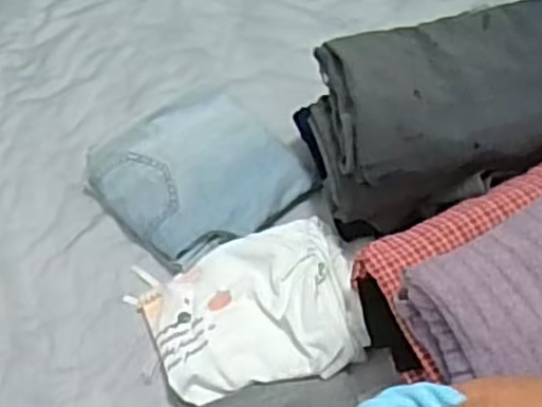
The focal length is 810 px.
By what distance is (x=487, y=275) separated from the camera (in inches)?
25.49

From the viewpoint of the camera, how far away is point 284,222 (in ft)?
2.796

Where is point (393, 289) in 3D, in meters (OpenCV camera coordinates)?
(0.104, 0.073, 0.679)

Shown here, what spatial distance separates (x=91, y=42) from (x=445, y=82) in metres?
0.479

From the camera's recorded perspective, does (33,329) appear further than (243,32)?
No

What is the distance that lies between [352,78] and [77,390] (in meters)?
0.402

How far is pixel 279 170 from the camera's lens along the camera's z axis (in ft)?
2.885

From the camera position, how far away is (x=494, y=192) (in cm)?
75.0

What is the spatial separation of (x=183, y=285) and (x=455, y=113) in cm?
32.1

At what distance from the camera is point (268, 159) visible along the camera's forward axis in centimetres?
89.1

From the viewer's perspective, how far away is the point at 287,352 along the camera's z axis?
2.460 feet

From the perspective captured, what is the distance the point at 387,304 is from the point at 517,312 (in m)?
0.110

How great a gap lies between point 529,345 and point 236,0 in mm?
627

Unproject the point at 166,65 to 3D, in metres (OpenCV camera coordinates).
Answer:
(-0.128, -0.170, 1.004)

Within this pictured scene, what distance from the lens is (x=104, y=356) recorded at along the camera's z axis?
81.5cm

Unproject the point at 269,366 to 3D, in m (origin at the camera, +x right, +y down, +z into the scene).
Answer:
(-0.001, 0.150, 0.747)

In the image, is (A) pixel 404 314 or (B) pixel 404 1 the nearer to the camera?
(A) pixel 404 314

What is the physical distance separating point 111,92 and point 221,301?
328 mm

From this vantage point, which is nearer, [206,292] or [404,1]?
[206,292]

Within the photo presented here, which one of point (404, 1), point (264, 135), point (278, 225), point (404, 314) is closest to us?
point (404, 314)

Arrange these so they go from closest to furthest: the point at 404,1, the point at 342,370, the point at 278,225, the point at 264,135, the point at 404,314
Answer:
the point at 404,314 → the point at 342,370 → the point at 278,225 → the point at 264,135 → the point at 404,1

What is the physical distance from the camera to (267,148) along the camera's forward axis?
2.964 ft

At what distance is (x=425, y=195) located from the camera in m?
0.807
